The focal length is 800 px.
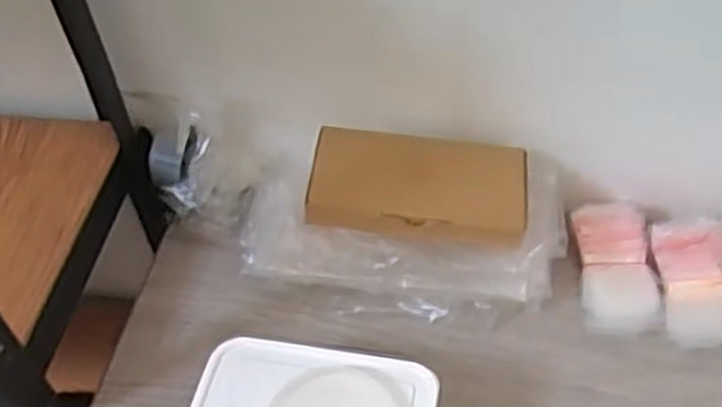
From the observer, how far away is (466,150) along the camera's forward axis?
76.6cm

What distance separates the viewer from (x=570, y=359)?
0.74 m

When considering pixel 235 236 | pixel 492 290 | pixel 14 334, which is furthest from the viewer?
pixel 235 236

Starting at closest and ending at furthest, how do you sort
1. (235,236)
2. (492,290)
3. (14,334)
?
1. (14,334)
2. (492,290)
3. (235,236)

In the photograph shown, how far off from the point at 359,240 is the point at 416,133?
129mm

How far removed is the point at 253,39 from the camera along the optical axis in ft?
2.43

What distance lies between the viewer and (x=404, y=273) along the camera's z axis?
749mm

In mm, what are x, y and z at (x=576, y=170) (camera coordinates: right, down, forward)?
(220, -34, 809)

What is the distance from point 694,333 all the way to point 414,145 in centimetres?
31.5

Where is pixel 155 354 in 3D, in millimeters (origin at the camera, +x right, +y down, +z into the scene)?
(-192, 142, 776)

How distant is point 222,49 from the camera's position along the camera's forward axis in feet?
2.51

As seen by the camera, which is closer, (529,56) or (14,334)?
(14,334)

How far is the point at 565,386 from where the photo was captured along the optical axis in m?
0.72

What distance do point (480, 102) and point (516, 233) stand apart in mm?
144

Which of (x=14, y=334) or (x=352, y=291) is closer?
(x=14, y=334)

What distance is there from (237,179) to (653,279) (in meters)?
0.44

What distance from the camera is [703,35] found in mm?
780

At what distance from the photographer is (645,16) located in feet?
2.54

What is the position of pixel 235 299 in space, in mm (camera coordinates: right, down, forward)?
(-122, 94, 804)

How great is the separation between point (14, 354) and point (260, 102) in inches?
12.26

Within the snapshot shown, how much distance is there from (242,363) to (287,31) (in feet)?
0.95

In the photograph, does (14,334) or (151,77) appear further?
(151,77)

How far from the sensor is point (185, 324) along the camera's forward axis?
791 mm
